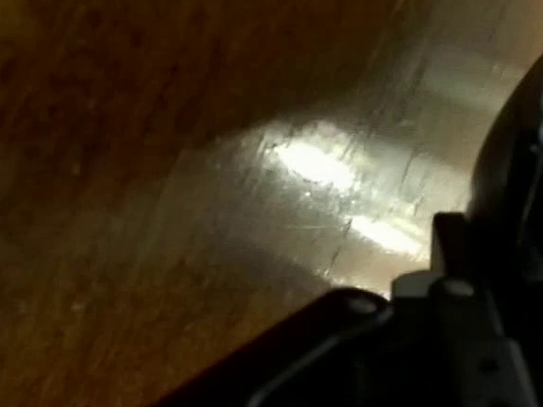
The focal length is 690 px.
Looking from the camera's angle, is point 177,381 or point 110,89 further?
point 177,381

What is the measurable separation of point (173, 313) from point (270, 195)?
0.043m

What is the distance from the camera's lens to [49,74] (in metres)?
0.126

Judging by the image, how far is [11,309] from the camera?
142 millimetres

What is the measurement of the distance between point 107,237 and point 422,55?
14.5 cm

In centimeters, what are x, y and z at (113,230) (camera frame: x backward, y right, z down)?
(-15.6, -3.4, 0.6)

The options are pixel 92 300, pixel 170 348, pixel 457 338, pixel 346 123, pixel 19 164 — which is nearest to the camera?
pixel 457 338

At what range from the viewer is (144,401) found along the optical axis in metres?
0.194

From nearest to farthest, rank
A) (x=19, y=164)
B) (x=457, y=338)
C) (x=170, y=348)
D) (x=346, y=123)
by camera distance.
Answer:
(x=457, y=338) → (x=19, y=164) → (x=170, y=348) → (x=346, y=123)

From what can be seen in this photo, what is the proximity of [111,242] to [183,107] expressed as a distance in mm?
34

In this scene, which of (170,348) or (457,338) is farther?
(170,348)

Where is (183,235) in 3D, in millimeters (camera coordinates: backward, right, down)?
(-177, -22, 8)

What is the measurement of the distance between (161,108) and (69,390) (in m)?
0.069

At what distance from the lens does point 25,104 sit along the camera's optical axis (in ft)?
0.409

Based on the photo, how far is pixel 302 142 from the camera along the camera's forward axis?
20.6 centimetres

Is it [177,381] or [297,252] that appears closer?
[177,381]

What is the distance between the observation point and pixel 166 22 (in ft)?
0.468

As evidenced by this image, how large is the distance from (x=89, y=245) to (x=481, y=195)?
0.297 feet

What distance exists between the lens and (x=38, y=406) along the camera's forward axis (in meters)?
0.160

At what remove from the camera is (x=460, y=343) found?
100 mm

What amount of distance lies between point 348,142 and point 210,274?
0.225ft

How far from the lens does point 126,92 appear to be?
0.142 meters

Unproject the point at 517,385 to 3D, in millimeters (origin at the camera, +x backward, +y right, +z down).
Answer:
(-90, 33, 24)
